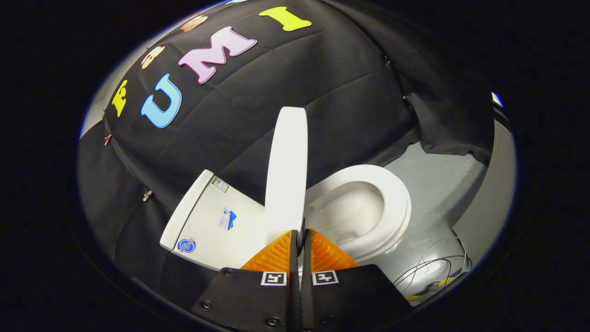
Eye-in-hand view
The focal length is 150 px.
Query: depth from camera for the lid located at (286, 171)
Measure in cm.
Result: It's roughly 14.1 centimeters from the lens.
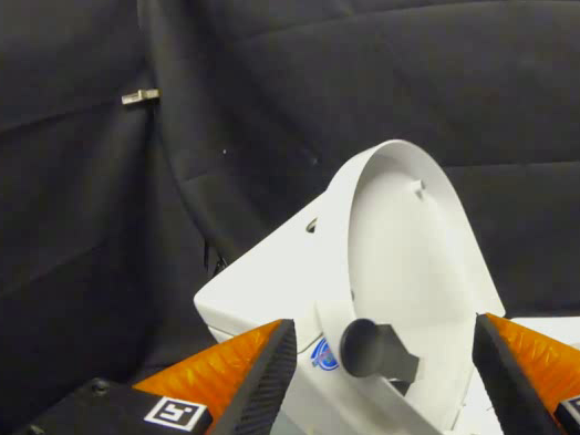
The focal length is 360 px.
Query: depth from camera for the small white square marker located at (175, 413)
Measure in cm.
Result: It's roughly 8.4 centimeters from the lens.
